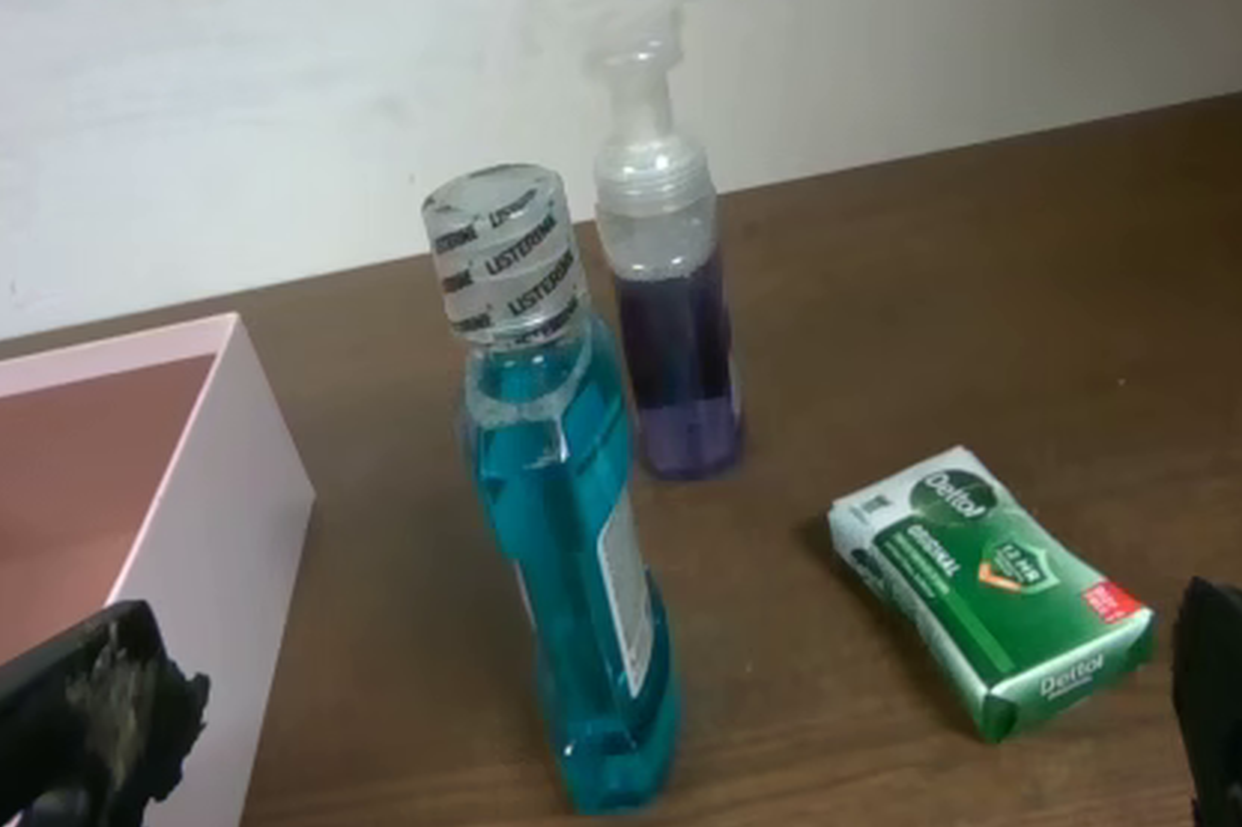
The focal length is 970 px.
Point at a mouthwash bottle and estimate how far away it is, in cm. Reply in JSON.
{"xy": [541, 422], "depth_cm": 21.3}
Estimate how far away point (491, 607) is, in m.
0.346
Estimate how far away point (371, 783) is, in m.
0.290
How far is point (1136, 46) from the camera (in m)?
0.600
